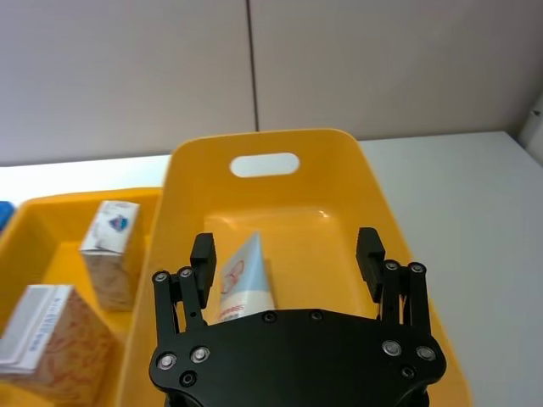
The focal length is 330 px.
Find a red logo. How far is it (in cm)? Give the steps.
Position in the image: (231, 279)
Edges: (221, 292), (244, 262)
Size in pixels = sqrt((244 - 221)^2 + (292 - 262)^2) = 38 px
Actual size ≈ 3.9 cm
Depth = focal length * actual size / size in pixels = 330 * 3.9 / 38 = 33.9 cm
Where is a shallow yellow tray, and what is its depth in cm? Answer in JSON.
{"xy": [40, 241], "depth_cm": 38.6}
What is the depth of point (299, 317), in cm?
11.9
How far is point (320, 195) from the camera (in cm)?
43.9
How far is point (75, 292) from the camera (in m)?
0.26
